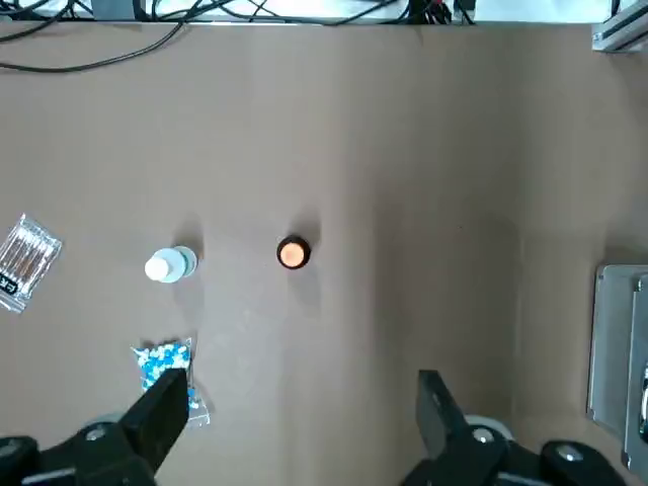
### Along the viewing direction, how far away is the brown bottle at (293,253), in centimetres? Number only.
49.6

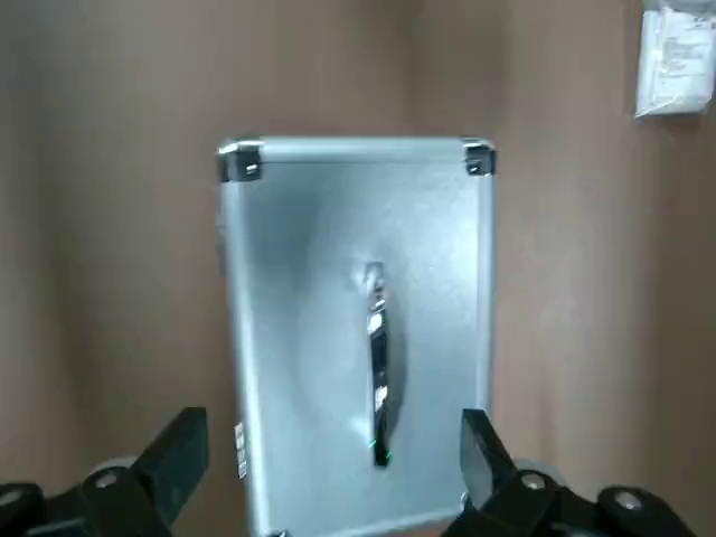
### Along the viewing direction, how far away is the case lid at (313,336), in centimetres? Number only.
24.2

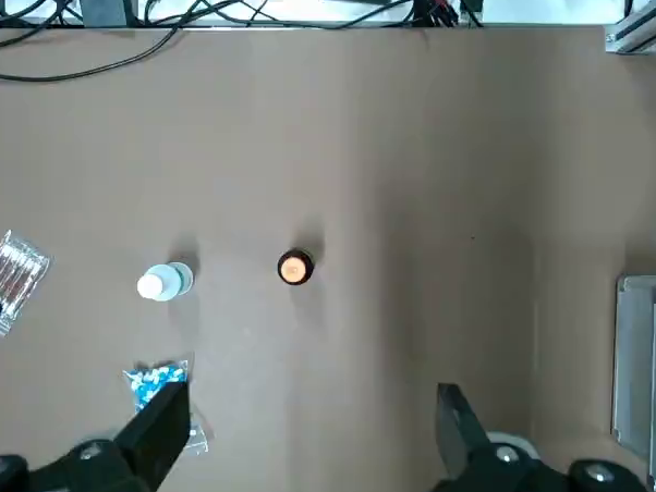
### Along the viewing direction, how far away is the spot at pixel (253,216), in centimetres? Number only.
60.1

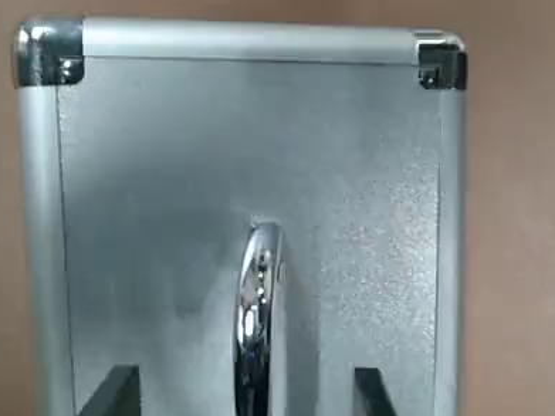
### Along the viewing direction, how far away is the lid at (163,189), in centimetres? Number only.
18.6

